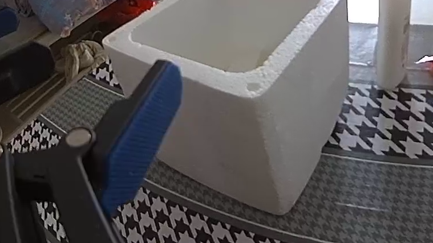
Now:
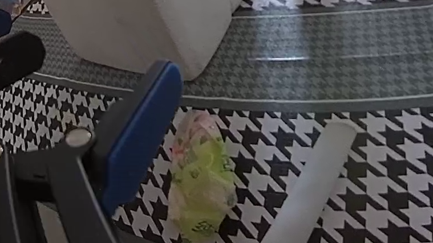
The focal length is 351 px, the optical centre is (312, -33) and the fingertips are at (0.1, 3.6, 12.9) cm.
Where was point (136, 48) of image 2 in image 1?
[230, 181]
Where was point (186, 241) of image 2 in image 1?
out of view
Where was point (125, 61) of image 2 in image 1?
[213, 183]
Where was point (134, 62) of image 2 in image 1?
[222, 187]
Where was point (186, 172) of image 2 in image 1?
out of view
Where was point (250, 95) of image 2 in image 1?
[336, 239]
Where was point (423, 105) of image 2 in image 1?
out of view
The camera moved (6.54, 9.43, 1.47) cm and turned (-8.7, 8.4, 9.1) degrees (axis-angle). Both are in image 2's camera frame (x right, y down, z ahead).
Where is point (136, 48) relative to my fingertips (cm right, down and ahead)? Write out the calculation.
Match in image 1: (230, 181)
Lens distortion: too large to triangulate
Estimated depth ≈ 26.2 cm
Right of the camera ≈ -14.8 cm
Down from the camera ≈ 6.8 cm
Offset = (right, down, depth) - fingertips = (-14.8, 6.8, 26.2) - (0.1, 3.6, 12.9) = (-14.9, 3.2, 13.3) cm
Is that point where the fingertips would close? no
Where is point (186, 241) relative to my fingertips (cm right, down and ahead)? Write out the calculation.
Match in image 1: out of view, so can't triangulate
Estimated depth ≈ 13.9 cm
Right of the camera ≈ -6.9 cm
Down from the camera ≈ 15.1 cm
Offset = (right, down, depth) - fingertips = (-6.9, 15.1, 13.9) - (0.1, 3.6, 12.9) = (-7.0, 11.5, 1.0) cm
Is that point where the fingertips would close? no
